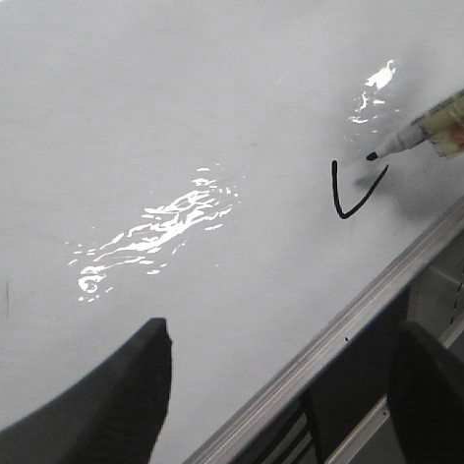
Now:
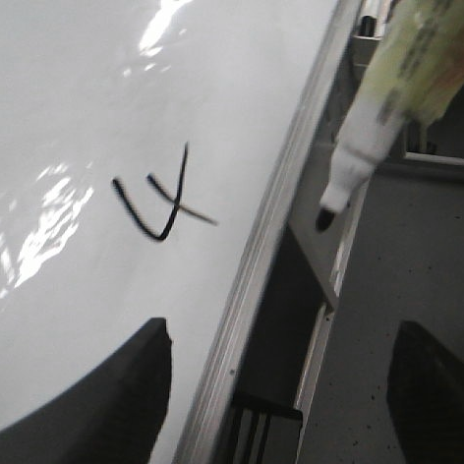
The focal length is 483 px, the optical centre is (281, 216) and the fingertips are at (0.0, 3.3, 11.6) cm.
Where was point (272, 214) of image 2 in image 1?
[423, 250]
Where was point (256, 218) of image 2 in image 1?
[410, 245]
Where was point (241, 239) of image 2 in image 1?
[393, 252]
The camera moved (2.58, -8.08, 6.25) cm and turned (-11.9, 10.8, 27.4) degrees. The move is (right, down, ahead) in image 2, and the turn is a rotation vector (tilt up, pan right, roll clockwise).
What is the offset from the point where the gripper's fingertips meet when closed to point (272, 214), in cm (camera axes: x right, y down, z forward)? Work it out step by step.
Same point in image 1: (423, 250)
Lens distortion: small
Corrected for the turn = (423, 250) rotated by (11.9, -10.8, -27.4) degrees = (309, 106)
Shift in y = 106 - 214 = -108 px
Pixels from centre = 106 - 216 = -110 px
Depth = (focal length * move down - pixels from centre * move ahead) / shift = (483 * (-8.08) - (-110) * 6.25) / (-108) = (-3902.64 - (-687.5)) / (-108) = -3215.14 / (-108) = 29.8 cm
Right of the camera = (x - centre x) * depth / focal length = (272 - 281) * 29.8 / 483 = -0.6 cm
Down from the camera = (y - centre y) * depth / focal length = (214 - 216) * 29.8 / 483 = -0.1 cm
Offset = (right, down, depth) - fingertips = (-0.6, -0.1, 29.8) - (0.0, 3.3, 11.6) = (-0.6, -3.4, 18.2) cm
Would the fingertips close on that exact spot? no
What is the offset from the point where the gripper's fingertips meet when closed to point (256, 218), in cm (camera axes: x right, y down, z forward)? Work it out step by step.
Same point in image 1: (410, 245)
Lens distortion: small
Corrected for the turn = (410, 245) rotated by (11.9, -10.8, -27.4) degrees = (296, 107)
Shift in y = 107 - 218 = -111 px
Pixels from centre = 107 - 216 = -109 px
Depth = (focal length * move down - pixels from centre * move ahead) / shift = (483 * (-8.08) - (-109) * 6.25) / (-111) = (-3902.64 - (-681.25)) / (-111) = -3221.39 / (-111) = 29.0 cm
Right of the camera = (x - centre x) * depth / focal length = (256 - 281) * 29.0 / 483 = -1.5 cm
Down from the camera = (y - centre y) * depth / focal length = (218 - 216) * 29.0 / 483 = 0.1 cm
Offset = (right, down, depth) - fingertips = (-1.5, 0.1, 29.0) - (0.0, 3.3, 11.6) = (-1.5, -3.2, 17.4) cm
Would the fingertips close on that exact spot? no
